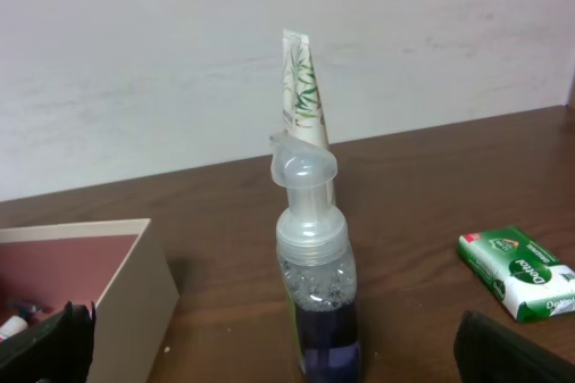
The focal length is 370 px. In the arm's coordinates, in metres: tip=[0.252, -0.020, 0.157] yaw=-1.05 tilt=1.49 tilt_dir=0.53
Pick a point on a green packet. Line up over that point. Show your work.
Green packet: pixel (540, 290)
Going straight down, the gripper lands: below the image
Gap right in the image ≈ 0.173 m
Gap up in the image ≈ 0.141 m
Image right, in the arm's axes = (cos(yaw), sin(yaw)) = (cos(-1.05), sin(-1.05)) = (0.498, -0.867)
Image up, in the arm's axes = (-sin(yaw), cos(yaw)) = (0.867, 0.498)
Move = gap right · image right + gap up · image up = 0.173 · (0.498, -0.867) + 0.141 · (0.867, 0.498) = (0.208, -0.080) m
New position = tip + move = (0.252, -0.020) + (0.208, -0.080) = (0.460, -0.100) m
Distance to move = √(0.208² + (-0.080)²) = 0.223 m
Already lined up (within 0.02 m)? 0.223 ≥ 0.02, so no
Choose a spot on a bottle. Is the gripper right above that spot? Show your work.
Bottle: pixel (313, 240)
Going straight down, the gripper lands: below the image
Gap right in the image ≈ 0.014 m
Gap up in the image ≈ 0.093 m
Image right, in the arm's axes = (cos(yaw), sin(yaw)) = (cos(-1.05), sin(-1.05)) = (0.498, -0.867)
Image up, in the arm's axes = (-sin(yaw), cos(yaw)) = (0.867, 0.498)
Move = gap right · image right + gap up · image up = 0.014 · (0.498, -0.867) + 0.093 · (0.867, 0.498) = (0.088, 0.034) m
New position = tip + move = (0.252, -0.020) + (0.088, 0.034) = (0.340, 0.014) m
Distance to move = √(0.088² + 0.034²) = 0.094 m
Lined up (within 0.02 m)? 0.094 ≥ 0.02, so no
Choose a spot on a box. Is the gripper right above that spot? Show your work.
Box: pixel (80, 263)
Going straight down, the gripper lands: below the image
Gap right in the image ≈ -0.212 m
Gap up in the image ≈ 0.214 m
Image right, in the arm's axes = (cos(yaw), sin(yaw)) = (cos(-1.05), sin(-1.05)) = (0.498, -0.867)
Image up, in the arm's axes = (-sin(yaw), cos(yaw)) = (0.867, 0.498)
Move = gap right · image right + gap up · image up = -0.212 · (0.498, -0.867) + 0.214 · (0.867, 0.498) = (0.080, 0.290) m
New position = tip + move = (0.252, -0.020) + (0.080, 0.290) = (0.332, 0.270) m
Distance to move = √(0.080² + 0.290²) = 0.301 m
Lined up (within 0.02 m)? 0.301 ≥ 0.02, so no
